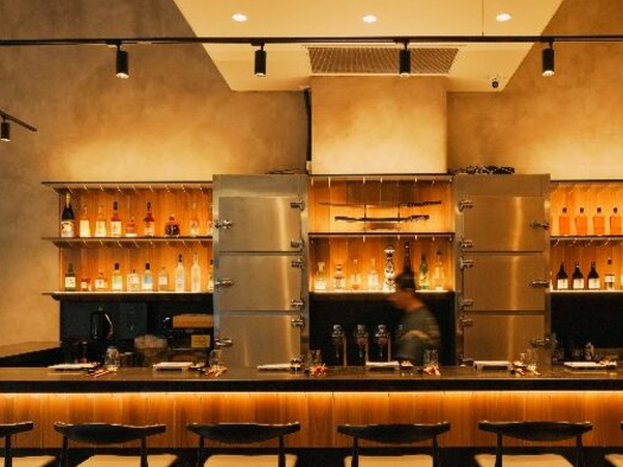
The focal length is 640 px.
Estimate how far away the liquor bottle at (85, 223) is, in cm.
581.6
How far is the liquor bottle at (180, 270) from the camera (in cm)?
578.5
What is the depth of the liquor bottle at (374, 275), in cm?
564.5
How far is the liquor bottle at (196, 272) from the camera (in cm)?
579.3
